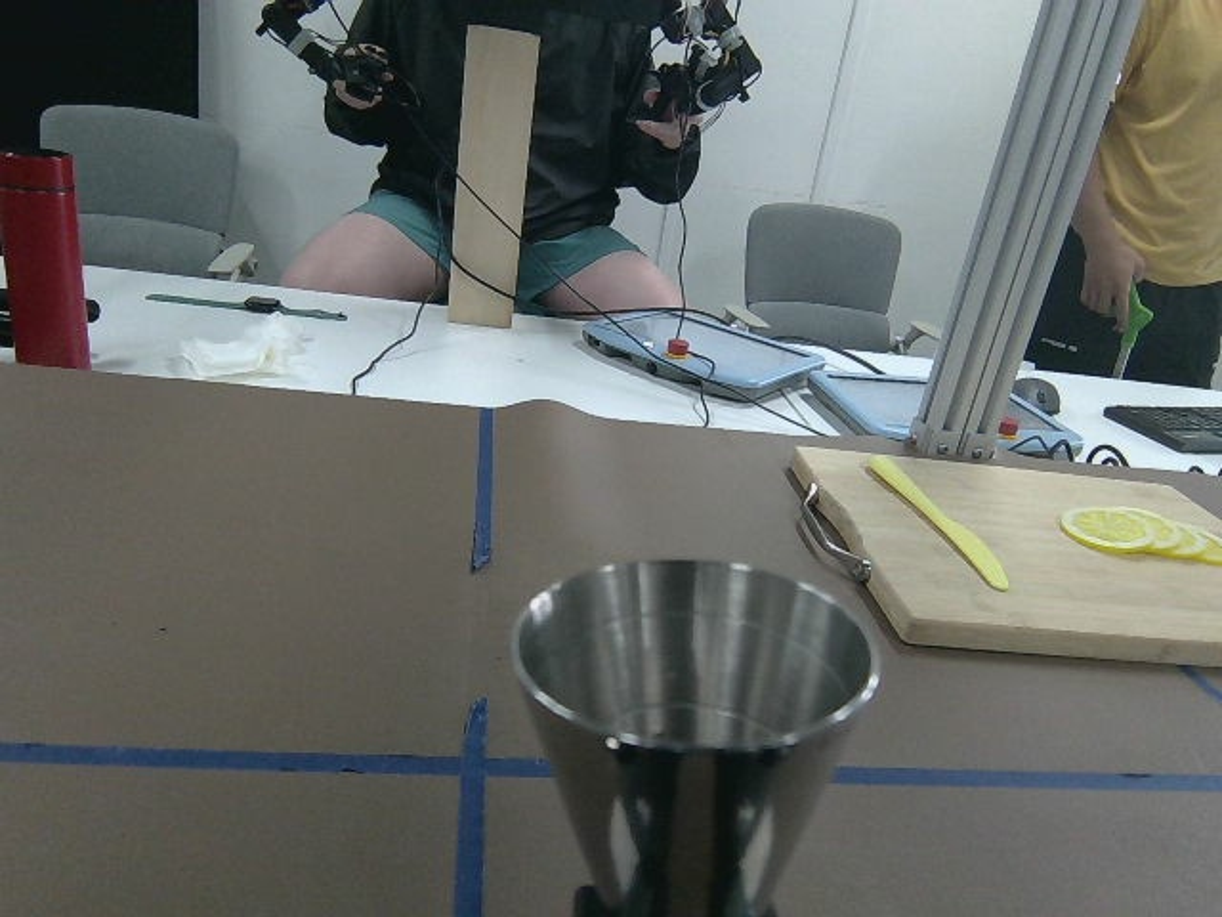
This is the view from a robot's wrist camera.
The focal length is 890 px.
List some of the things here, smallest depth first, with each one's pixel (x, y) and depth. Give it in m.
1. wooden cutting board: [1068, 598], 0.526 m
2. yellow knife: [959, 535], 0.571 m
3. lemon slice: [1167, 533], 0.611 m
4. lemon slice: [1102, 528], 0.614 m
5. lemon slice: [1192, 539], 0.615 m
6. red thermos bottle: [42, 256], 0.817 m
7. white tissue: [270, 346], 1.036 m
8. wooden plank: [501, 63], 1.166 m
9. black keyboard: [1179, 428], 1.263 m
10. black computer mouse: [1039, 392], 1.287 m
11. gray office chair: [155, 191], 2.108 m
12. gray office chair: [821, 274], 2.329 m

